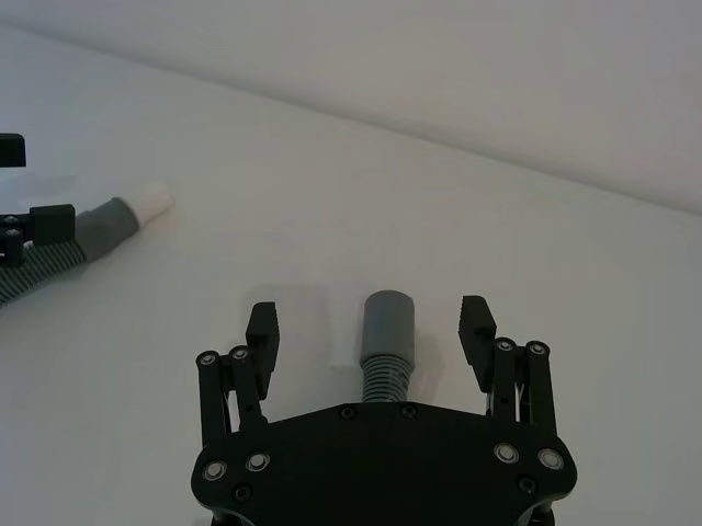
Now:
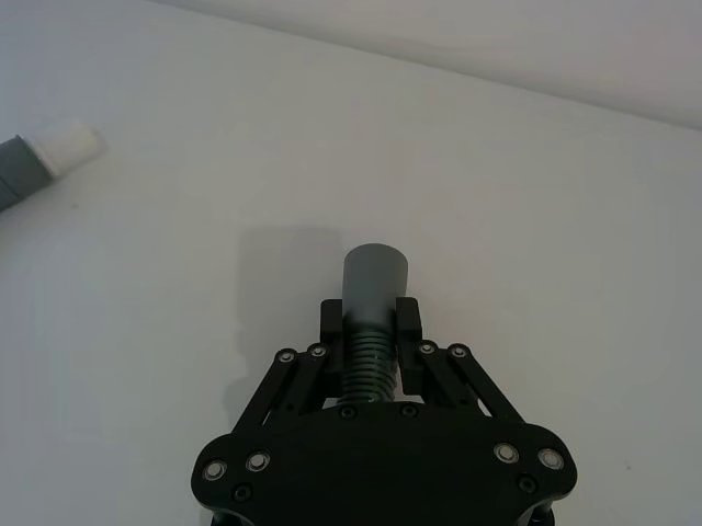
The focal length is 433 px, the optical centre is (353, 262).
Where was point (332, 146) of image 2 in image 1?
[365, 213]
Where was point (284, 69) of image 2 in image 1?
[325, 148]
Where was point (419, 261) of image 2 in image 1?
[434, 308]
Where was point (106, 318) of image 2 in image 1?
[189, 340]
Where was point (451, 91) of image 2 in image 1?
[461, 172]
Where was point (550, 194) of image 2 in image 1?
[540, 259]
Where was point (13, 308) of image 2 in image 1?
[118, 329]
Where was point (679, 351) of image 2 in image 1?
[641, 388]
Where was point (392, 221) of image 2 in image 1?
[413, 276]
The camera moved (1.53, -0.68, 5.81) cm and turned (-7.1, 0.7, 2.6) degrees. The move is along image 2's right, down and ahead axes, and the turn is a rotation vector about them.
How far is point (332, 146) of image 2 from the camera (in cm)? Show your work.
Same point in image 1: (365, 213)
Lens distortion: small
Without the rotation = (365, 213) rotated by (7.1, -0.7, -2.6) degrees = (356, 157)
Parallax in x = 356 - 332 = 24 px
Pixels from centre = 356 - 353 = 3 px
Depth = (focal length * move right - pixels from centre * move ahead) / parallax = (433 * 1.53 - 3 * 5.81) / 24 = (662.49 - 17.43) / 24 = 645.06 / 24 = 26.9 cm
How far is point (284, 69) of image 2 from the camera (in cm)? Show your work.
Same point in image 1: (325, 148)
Lens distortion: small
Without the rotation = (325, 148) rotated by (7.1, -0.7, -2.6) degrees = (312, 90)
Parallax in x = 312 - 284 = 28 px
Pixels from centre = 312 - 353 = -41 px
Depth = (focal length * move right - pixels from centre * move ahead) / parallax = (433 * 1.53 - (-41) * 5.81) / 28 = (662.49 - (-238.21)) / 28 = 900.7 / 28 = 32.2 cm
